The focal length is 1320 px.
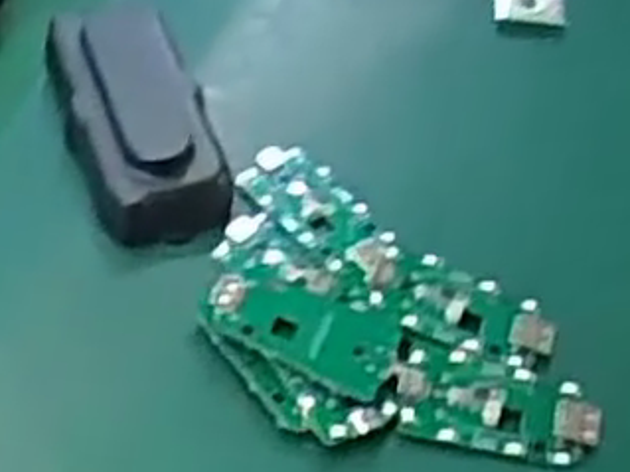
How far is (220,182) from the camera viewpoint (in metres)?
0.483

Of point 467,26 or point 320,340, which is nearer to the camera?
point 320,340

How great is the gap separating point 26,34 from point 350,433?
21.6cm

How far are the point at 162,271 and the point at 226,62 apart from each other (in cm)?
10.7

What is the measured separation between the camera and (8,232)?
0.489m

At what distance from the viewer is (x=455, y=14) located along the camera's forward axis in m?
0.581

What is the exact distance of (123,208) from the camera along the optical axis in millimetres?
476

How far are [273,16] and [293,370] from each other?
184 millimetres

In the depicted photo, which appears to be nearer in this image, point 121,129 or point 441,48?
point 121,129

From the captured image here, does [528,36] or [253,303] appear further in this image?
[528,36]

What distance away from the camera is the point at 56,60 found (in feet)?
1.672

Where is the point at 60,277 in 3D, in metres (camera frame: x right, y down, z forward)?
(-0.092, 0.015, 0.474)

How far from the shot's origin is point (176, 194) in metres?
0.478

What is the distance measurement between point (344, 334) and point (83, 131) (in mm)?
126

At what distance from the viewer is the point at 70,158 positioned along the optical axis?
0.504 m

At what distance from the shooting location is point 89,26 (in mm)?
505

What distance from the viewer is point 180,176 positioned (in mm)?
478

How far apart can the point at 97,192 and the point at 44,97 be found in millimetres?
53

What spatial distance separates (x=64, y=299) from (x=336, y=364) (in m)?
0.100

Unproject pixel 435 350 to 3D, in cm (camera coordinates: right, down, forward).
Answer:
(4.0, 3.9, 46.4)

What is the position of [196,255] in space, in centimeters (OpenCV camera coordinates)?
(-4.3, 0.7, 48.4)
